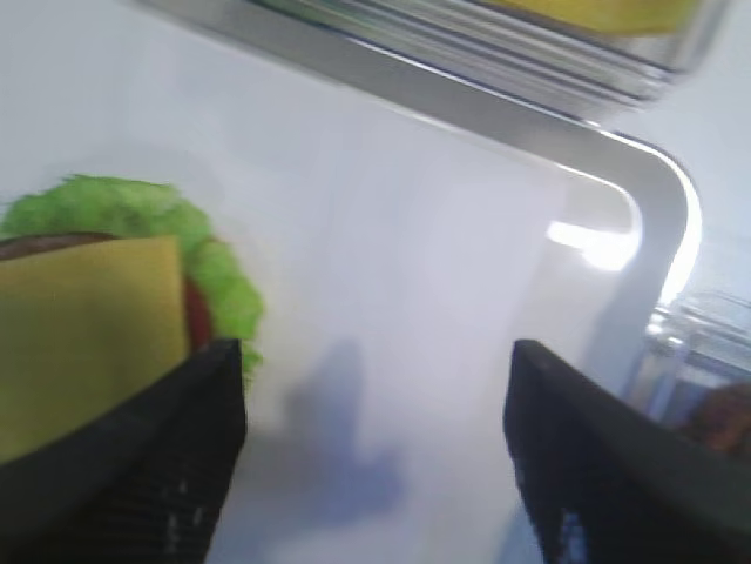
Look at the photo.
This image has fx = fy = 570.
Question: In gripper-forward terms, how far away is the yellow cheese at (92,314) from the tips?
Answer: 6.9 centimeters along the approach axis.

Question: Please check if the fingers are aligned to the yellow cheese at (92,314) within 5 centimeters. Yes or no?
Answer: no

